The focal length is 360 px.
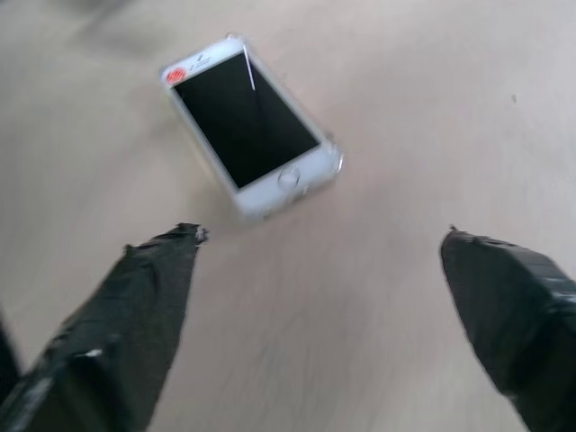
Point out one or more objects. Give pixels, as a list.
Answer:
- phone (247,122)

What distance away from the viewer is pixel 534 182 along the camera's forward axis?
16.7cm

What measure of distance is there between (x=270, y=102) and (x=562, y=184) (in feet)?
0.504

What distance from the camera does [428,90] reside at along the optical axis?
200mm

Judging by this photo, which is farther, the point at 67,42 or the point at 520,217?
the point at 67,42

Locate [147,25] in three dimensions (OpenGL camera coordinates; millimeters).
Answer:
(-98, 138, -254)

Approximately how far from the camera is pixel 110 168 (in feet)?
0.674

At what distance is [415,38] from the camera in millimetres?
218

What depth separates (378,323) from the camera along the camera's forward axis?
0.149 m

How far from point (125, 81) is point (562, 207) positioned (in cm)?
25.9

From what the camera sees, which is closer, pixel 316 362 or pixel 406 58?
pixel 316 362

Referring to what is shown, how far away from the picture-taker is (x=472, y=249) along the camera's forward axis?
0.280 feet

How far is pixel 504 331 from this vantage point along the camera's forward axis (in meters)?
0.072

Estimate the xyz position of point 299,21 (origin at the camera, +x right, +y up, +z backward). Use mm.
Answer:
(11, 133, -240)

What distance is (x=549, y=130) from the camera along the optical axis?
17.9 cm

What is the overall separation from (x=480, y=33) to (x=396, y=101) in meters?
0.074

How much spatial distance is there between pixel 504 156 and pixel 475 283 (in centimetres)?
12.1

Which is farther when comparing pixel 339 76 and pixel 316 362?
pixel 339 76
